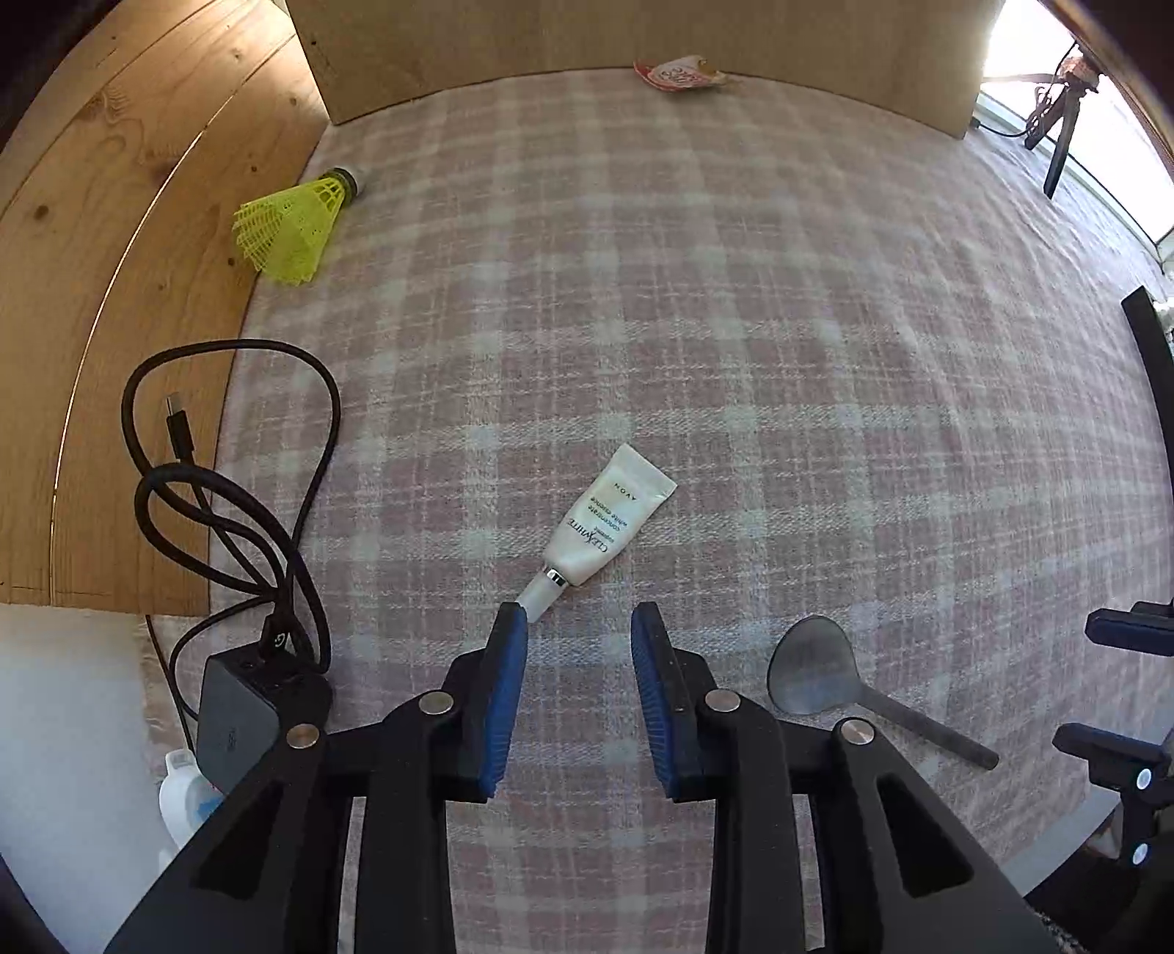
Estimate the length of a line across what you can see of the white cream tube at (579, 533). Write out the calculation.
Physical size ≈ 2.0 cm
Edges: (562, 518), (610, 560)
Size in the image = √((610 - 562)² + (560 - 518)²) = 64 px
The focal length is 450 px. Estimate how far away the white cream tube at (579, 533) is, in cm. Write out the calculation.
Distance = focal length × physical size / size in the image = 450 × 2.0 / 64 = 14.1 cm
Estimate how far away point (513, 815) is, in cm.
13.0
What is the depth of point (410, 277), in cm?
17.8
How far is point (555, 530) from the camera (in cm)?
14.7
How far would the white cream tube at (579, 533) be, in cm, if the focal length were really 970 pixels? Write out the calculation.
Distance = focal length × physical size / size in the image = 970 × 2.0 / 64 = 30.3 cm
